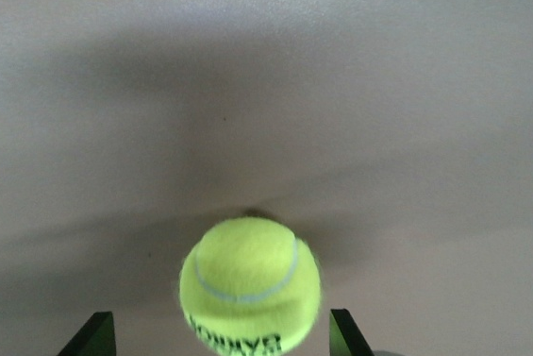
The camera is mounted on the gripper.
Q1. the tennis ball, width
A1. about 6.4 cm

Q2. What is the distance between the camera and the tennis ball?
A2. about 15.5 cm

